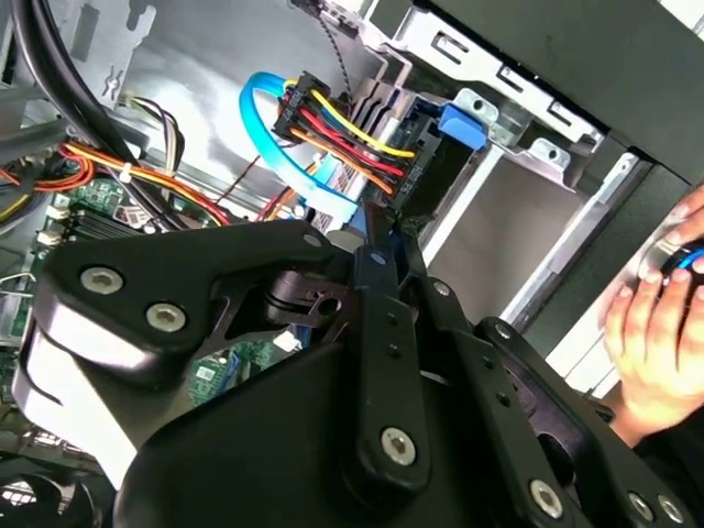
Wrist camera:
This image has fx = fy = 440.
Q: please estimate depth for the spot at (613, 474)
I need it in inches.
A: 3.1 inches
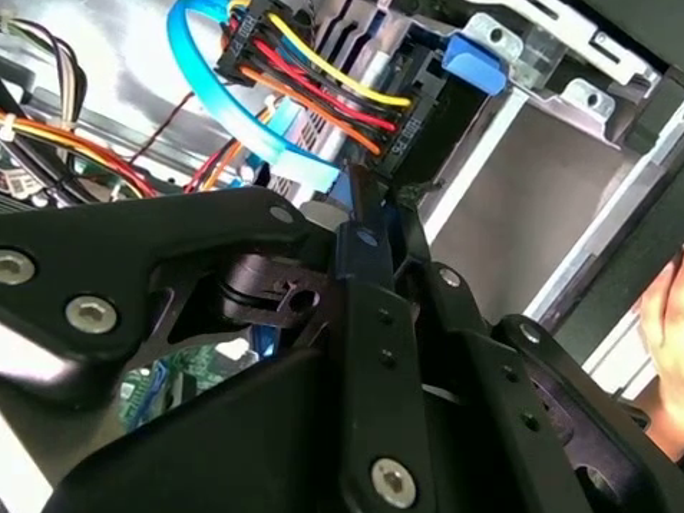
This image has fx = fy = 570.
Q: please estimate depth for the spot at (468, 401)
I need it in inches.
A: 3.6 inches
